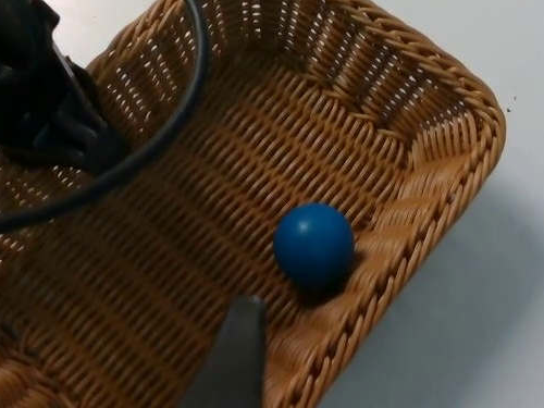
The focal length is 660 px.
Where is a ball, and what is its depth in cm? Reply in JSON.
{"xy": [313, 248], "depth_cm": 33.9}
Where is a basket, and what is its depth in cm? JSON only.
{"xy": [456, 119], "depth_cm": 36.2}
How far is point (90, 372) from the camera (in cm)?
35.1
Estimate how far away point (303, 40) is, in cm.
40.6
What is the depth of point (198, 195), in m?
0.387
